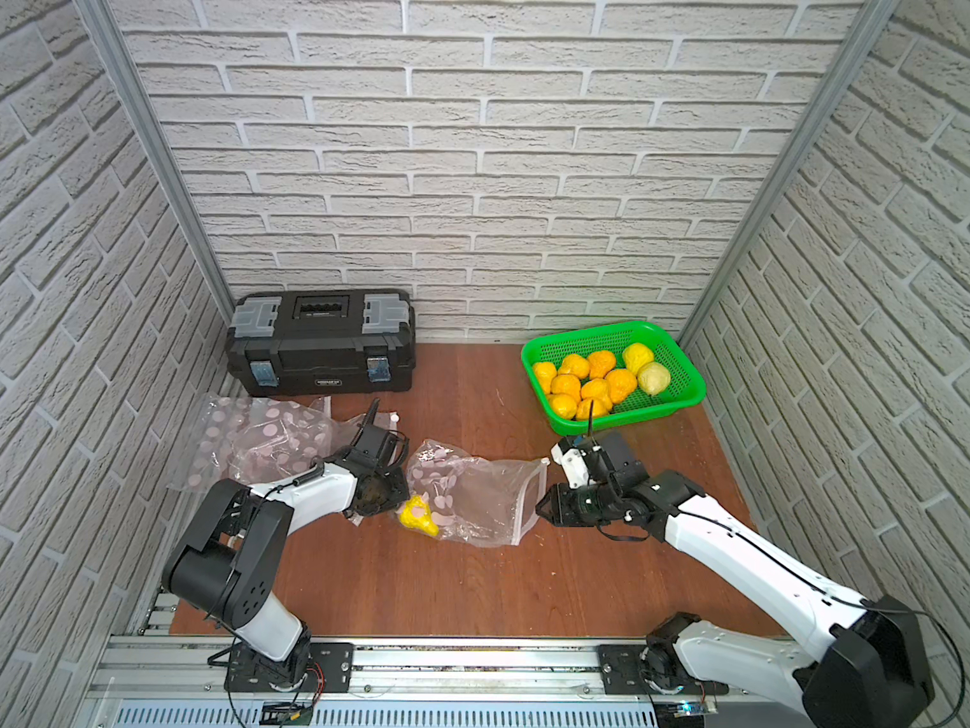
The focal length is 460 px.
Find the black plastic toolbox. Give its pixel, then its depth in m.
(325, 341), 0.992 m
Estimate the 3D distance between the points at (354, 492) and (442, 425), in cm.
42.1
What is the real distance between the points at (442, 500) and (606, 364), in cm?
53.3
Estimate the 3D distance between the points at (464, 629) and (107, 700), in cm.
57.6
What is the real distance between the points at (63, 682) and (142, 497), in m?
0.290
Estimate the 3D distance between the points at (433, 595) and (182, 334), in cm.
74.0
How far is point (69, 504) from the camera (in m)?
0.685
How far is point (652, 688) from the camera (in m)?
0.736
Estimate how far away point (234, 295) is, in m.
1.153
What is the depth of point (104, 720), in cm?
71.1
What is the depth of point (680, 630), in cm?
65.9
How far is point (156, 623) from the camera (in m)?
0.824
